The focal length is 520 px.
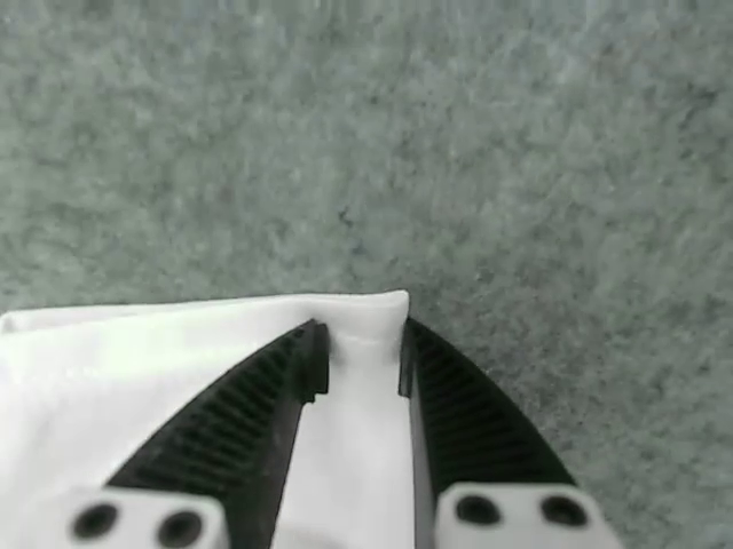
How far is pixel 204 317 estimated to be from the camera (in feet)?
0.385

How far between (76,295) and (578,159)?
0.371 ft

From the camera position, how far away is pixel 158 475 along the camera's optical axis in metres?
0.081

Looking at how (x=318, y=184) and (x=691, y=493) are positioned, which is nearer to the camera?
(x=318, y=184)

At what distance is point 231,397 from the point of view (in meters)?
0.099

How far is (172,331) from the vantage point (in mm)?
118

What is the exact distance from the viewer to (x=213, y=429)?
9.1 cm

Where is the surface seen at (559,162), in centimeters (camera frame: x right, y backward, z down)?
(4.2, -11.1, -2.3)

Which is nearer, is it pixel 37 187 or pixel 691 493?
pixel 37 187

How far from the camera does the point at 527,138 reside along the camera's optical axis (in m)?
0.109

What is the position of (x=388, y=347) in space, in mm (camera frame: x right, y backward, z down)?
(7, -121, 18)

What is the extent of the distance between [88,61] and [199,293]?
0.167 ft

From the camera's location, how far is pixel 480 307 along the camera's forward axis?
0.120m

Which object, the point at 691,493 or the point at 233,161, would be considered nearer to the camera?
the point at 233,161

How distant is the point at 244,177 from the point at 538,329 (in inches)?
2.97

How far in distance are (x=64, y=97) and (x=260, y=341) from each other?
0.209ft

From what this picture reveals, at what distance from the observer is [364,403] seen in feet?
0.412

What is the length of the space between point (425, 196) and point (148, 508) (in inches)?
3.00

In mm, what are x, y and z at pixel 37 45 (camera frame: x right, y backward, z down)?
(-62, -100, -43)

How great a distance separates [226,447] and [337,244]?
0.156 feet

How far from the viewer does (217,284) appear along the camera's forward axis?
4.57 inches
